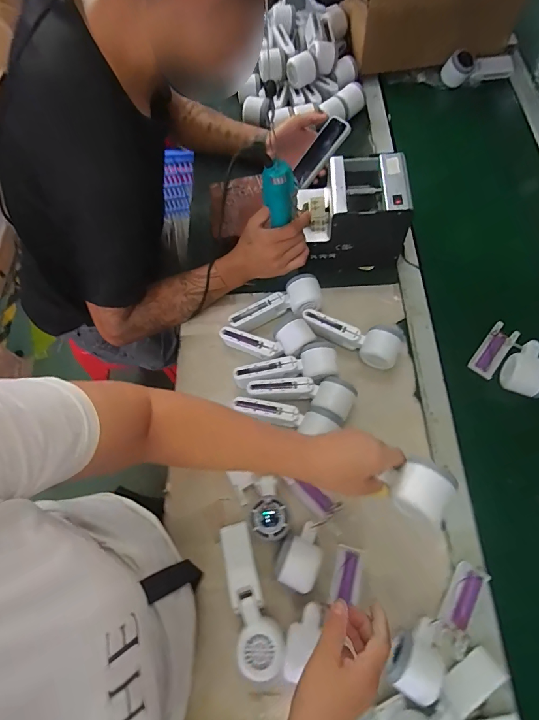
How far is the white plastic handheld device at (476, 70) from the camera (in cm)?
90.1
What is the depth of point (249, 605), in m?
0.481
